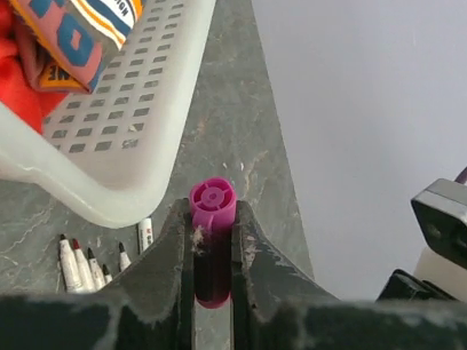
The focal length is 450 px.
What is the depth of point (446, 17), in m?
0.634
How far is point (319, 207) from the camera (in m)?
0.726
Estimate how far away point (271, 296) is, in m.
0.074
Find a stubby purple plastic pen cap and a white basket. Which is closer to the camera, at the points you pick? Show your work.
Stubby purple plastic pen cap: at (213, 198), depth ≈ 11.8 cm
White basket: at (104, 153), depth ≈ 20.3 cm
Depths: 11.8 < 20.3
Answer: stubby purple plastic pen cap
